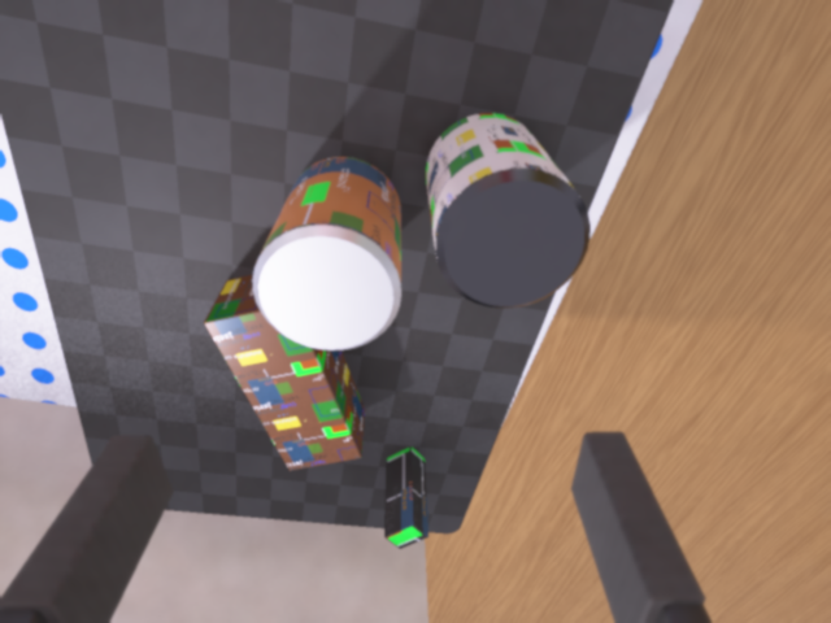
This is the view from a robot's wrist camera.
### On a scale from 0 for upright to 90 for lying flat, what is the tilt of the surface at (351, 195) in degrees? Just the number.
0

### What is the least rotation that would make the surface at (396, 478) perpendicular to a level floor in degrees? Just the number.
0

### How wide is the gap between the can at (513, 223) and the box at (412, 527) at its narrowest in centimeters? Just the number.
23.2

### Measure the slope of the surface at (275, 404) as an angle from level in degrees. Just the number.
0

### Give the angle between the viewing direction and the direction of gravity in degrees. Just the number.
34

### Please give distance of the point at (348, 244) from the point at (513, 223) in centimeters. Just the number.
7.7

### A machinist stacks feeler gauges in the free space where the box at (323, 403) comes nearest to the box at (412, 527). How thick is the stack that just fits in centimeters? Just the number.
6.4

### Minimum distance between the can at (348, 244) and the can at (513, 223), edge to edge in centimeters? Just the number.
2.0

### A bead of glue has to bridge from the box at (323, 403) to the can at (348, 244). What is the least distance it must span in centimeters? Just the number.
1.4

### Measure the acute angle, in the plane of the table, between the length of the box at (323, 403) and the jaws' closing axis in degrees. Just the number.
77

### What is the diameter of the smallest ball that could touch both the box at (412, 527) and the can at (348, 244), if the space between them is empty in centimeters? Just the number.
20.5

